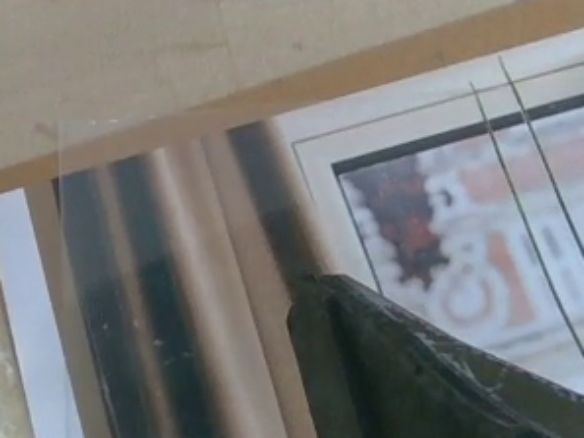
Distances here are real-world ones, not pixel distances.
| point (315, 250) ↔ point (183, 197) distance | 5.1 cm |
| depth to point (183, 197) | 31.6 cm |
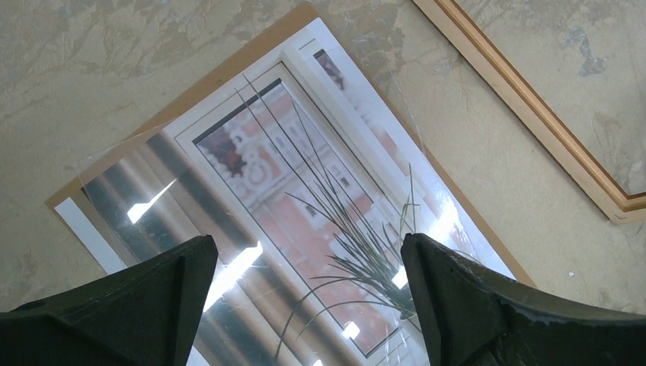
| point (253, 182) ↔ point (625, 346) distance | 28.4 cm |
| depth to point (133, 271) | 9.8 cm |
